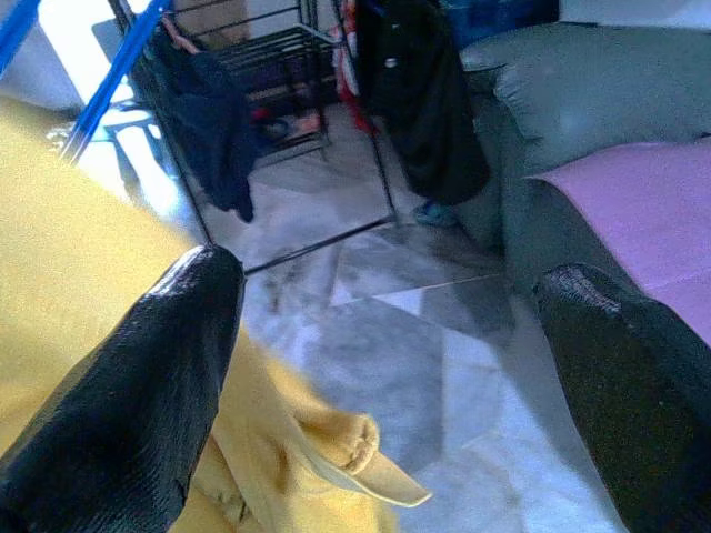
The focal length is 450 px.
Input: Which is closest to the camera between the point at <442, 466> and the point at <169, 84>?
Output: the point at <169, 84>
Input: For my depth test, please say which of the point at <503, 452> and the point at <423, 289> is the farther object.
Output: the point at <423, 289>
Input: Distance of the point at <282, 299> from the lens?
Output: 124.1 cm
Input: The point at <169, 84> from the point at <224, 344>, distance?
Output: 70.8 cm
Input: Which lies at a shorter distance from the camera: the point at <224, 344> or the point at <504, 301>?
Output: the point at <224, 344>
